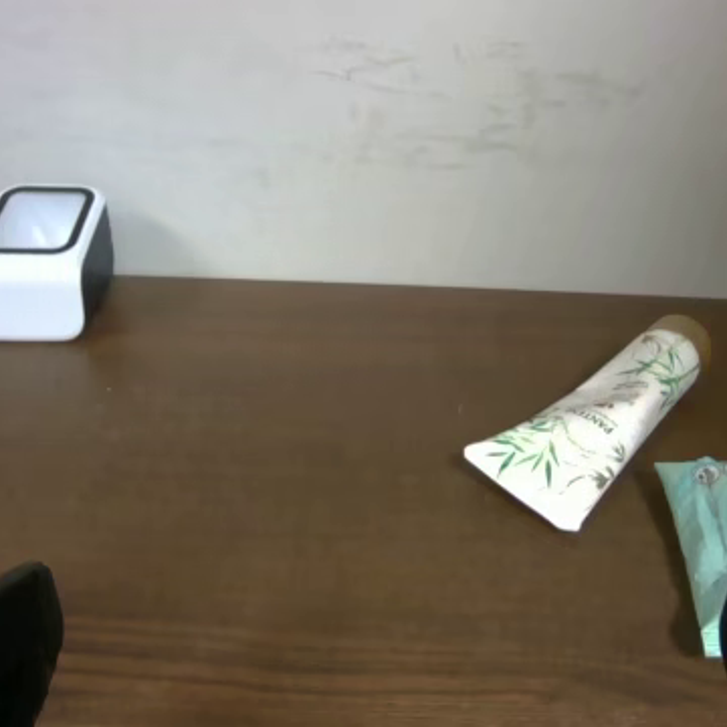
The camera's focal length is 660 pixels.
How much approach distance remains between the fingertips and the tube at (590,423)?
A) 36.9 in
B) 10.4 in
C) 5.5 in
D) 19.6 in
B
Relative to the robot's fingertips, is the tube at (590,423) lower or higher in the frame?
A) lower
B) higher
B
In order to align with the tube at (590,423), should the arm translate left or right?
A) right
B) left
A
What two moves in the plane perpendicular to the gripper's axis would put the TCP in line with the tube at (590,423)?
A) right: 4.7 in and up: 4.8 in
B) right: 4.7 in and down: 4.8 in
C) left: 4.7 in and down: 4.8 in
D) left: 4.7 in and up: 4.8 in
B
